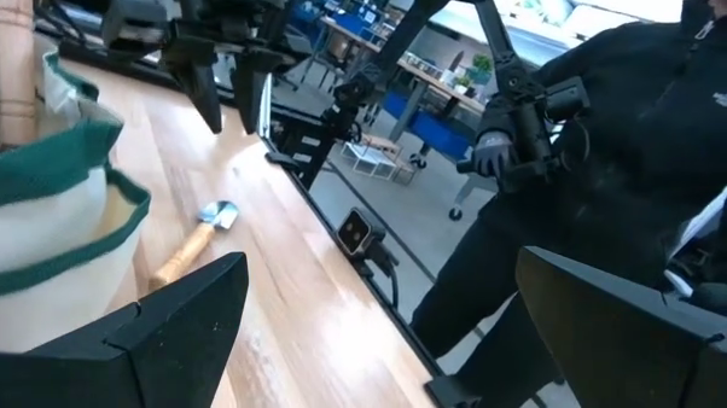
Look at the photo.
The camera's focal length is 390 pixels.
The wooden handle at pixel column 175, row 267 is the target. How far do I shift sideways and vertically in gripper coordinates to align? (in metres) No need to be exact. Move 0.14m left and 0.10m down.
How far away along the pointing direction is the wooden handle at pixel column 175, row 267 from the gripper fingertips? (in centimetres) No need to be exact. The wooden handle at pixel column 175, row 267: 17cm.
